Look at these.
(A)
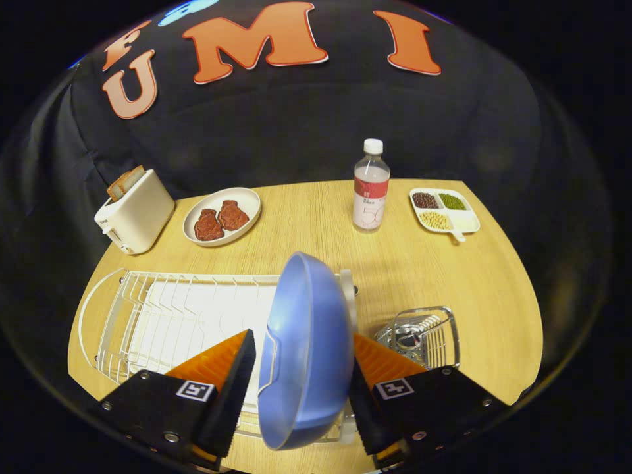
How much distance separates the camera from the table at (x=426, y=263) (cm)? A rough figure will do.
33
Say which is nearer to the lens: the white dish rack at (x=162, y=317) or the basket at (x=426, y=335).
basket
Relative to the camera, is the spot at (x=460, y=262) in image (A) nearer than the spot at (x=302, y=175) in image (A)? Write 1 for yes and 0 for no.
1
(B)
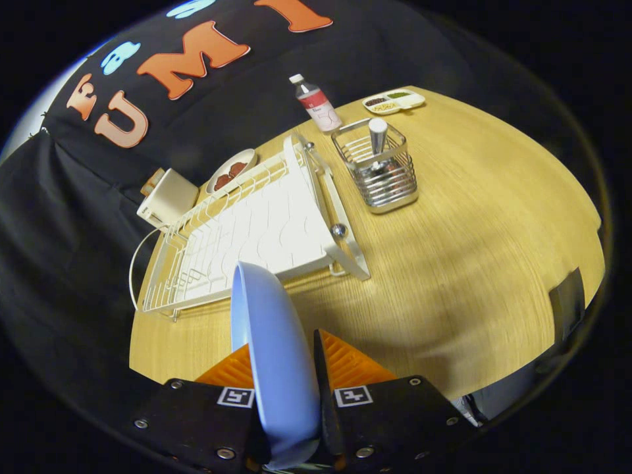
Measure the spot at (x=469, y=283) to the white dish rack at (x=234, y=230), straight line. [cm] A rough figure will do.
38
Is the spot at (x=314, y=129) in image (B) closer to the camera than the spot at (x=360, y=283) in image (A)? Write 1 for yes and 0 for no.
0
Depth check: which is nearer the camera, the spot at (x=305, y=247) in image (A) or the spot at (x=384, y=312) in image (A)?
spot at (x=384, y=312) in image (A)
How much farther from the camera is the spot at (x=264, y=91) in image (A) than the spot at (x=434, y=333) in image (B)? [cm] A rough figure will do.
24
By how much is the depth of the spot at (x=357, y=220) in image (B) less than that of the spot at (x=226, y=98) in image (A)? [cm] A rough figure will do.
13
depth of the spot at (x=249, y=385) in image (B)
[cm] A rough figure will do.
7
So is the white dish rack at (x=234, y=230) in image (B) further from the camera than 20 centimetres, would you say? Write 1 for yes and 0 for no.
1
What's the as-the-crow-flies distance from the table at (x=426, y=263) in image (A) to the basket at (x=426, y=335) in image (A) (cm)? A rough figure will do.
14
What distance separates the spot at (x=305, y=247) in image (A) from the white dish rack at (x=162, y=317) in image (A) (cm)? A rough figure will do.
29
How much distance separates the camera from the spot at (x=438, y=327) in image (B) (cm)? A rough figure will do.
17
